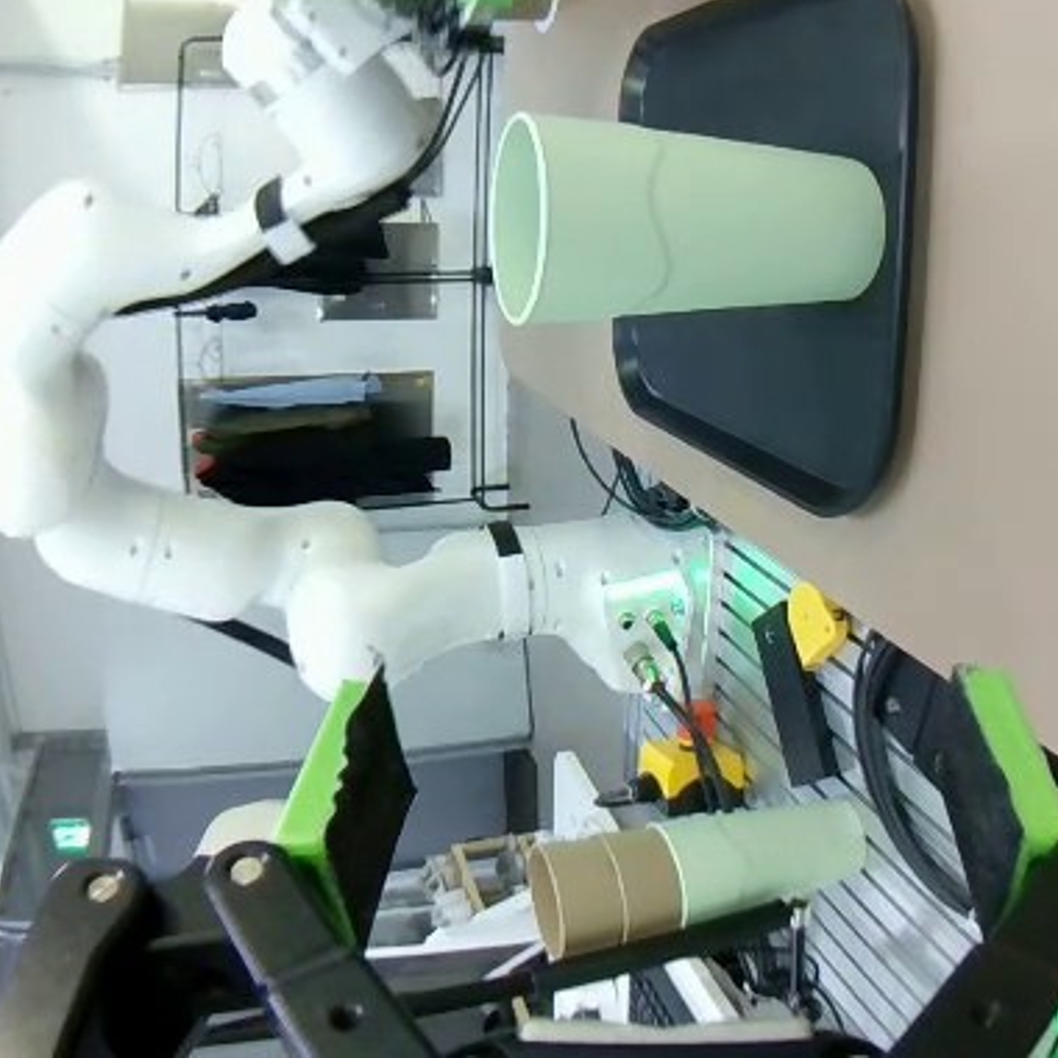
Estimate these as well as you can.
Input: the mint cup @ (619, 221) how wide
Give it in m. Tell me briefly.
Output: Something like 0.072 m.
Input: Which is nearer in depth, the mint cup @ (619, 221) or the black tray @ (803, 57)? Tell me briefly.
Output: Should be the mint cup.
Input: How long do you think the mint cup @ (619, 221) is, in m? Answer in a sentence.
Output: It measures roughly 0.174 m.
